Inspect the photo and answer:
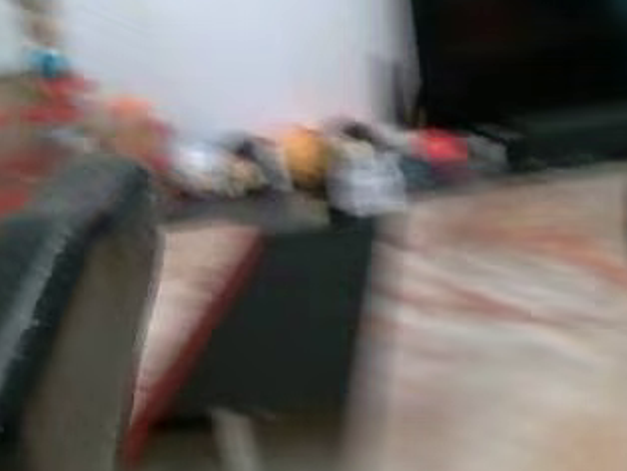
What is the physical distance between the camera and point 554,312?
0.509 meters

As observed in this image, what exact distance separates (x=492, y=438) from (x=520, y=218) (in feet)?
1.225

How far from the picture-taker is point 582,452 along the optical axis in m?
0.363

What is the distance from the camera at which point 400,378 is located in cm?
46.5

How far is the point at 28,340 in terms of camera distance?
6.1cm

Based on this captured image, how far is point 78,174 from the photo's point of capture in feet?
0.283

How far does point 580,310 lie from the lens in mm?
503

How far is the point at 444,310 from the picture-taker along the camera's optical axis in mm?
543

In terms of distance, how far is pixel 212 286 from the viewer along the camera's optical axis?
26.26 inches

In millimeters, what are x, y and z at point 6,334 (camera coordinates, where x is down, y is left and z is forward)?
(8, 24, 61)

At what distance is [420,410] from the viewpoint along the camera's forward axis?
42.6 centimetres

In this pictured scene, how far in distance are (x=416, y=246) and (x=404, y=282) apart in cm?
9.7

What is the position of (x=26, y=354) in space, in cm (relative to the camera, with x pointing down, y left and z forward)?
(0.9, 2.2, 6.1)

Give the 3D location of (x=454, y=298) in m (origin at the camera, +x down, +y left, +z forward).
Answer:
(0.042, -0.095, 0.559)
